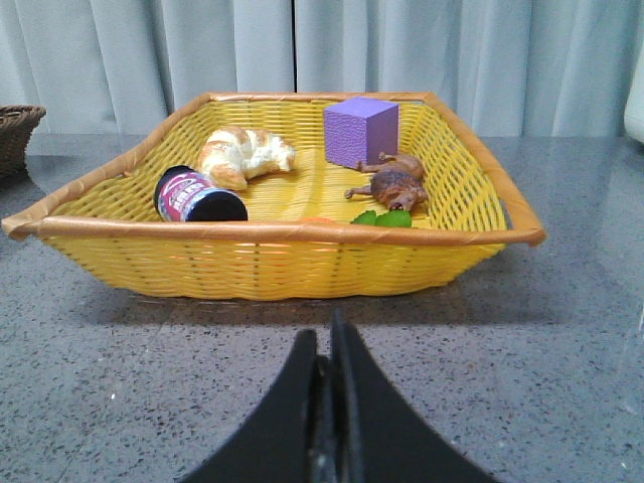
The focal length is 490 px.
Operator: Say whether the green leaf at [382, 217] is located less than 0.2 m from the camera that shot this. True or false?
Robot: False.
Operator: I need to know which of the can at [196, 196] and the croissant at [244, 155] is farther from the camera.
Robot: The croissant.
Operator: Work out whether the spot at pixel [96, 23] or the spot at pixel [160, 455] is the more distant one.
Robot: The spot at pixel [96, 23].
Operator: The spot at pixel [181, 464] and the croissant at [244, 155]: distance (meters)?
Robot: 0.338 m.
Operator: Distance of the can at [196, 196] relative to the spot at pixel [160, 455] (meters)?
Robot: 0.180 m.
Operator: What's the z-distance of the spot at pixel [432, 236] from the camera (meters)?
Robot: 0.256 m.
Operator: Compared with the spot at pixel [602, 336], is the spot at pixel [181, 464] closer to the camera? True or false?
Robot: True.
Operator: what is distance of the spot at pixel [344, 357] to the camera
(Unit: meters)
Robot: 0.095 m.
